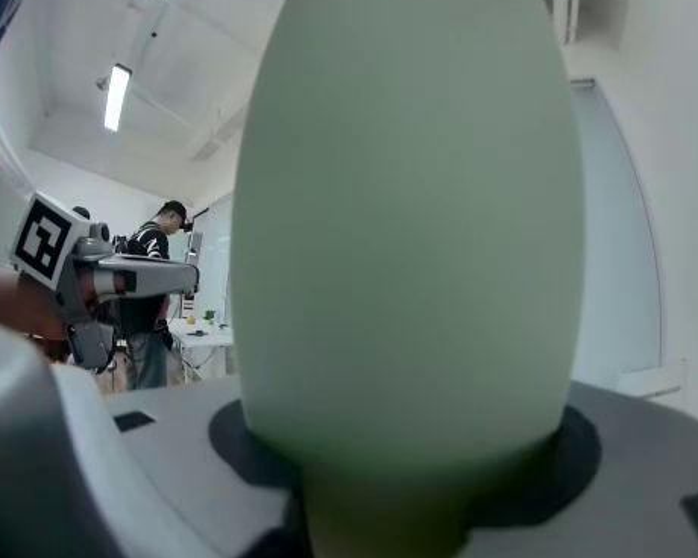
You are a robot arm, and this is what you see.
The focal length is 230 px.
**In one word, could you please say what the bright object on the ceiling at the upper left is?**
Light

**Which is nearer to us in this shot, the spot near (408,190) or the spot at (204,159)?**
The spot near (408,190), it seems.

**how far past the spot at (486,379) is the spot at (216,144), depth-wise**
by 320.3 cm

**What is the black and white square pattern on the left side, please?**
A printed fiducial marker

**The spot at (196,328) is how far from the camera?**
That's 197.9 cm.

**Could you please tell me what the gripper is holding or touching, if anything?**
It appears to be touching or holding a large, smooth, pale green object.

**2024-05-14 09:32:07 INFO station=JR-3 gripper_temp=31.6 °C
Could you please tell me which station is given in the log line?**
Station JR-3

